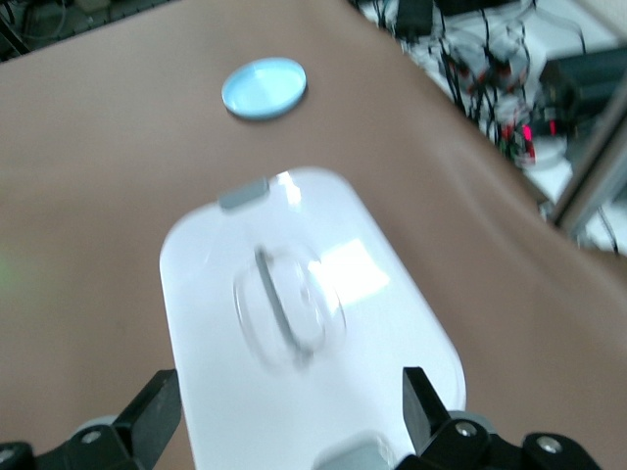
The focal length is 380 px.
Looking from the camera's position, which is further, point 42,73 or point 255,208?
point 42,73

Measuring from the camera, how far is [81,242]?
2.216 feet

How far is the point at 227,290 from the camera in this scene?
1.278 feet

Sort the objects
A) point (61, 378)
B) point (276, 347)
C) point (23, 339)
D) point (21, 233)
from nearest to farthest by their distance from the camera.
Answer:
point (276, 347) < point (61, 378) < point (23, 339) < point (21, 233)

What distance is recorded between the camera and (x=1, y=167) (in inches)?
32.99

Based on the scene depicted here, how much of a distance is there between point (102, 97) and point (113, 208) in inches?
15.60

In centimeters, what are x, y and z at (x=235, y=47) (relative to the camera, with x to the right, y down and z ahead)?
(-20.5, -48.4, 96.3)

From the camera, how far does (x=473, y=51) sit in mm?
742

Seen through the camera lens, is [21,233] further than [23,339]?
Yes

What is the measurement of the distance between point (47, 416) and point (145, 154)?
499mm

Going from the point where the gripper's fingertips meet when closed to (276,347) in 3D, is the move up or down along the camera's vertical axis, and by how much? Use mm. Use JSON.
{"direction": "down", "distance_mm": 42}

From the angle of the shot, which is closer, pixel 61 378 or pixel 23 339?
pixel 61 378

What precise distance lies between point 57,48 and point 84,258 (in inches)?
33.76

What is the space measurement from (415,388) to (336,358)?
0.707 feet

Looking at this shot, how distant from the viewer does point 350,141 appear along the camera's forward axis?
0.708 metres

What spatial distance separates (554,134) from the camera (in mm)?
636

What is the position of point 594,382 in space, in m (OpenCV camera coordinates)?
(0.317, 0.166, 0.427)

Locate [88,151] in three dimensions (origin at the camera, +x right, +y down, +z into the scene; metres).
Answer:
(-0.496, -0.186, 0.821)

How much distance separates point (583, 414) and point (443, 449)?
435 millimetres

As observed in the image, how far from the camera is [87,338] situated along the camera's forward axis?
564 mm

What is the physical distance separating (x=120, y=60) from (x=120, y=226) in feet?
1.977

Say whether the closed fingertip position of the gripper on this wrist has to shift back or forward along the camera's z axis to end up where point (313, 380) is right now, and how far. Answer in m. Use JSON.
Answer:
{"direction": "forward", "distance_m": 0.165}

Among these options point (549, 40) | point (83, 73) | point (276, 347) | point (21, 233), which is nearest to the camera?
point (276, 347)

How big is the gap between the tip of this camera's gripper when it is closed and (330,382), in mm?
176

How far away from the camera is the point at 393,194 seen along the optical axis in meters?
0.622

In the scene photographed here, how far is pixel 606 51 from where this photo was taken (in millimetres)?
652

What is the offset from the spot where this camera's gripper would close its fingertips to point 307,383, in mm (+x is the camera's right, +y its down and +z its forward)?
(3, 68, 164)
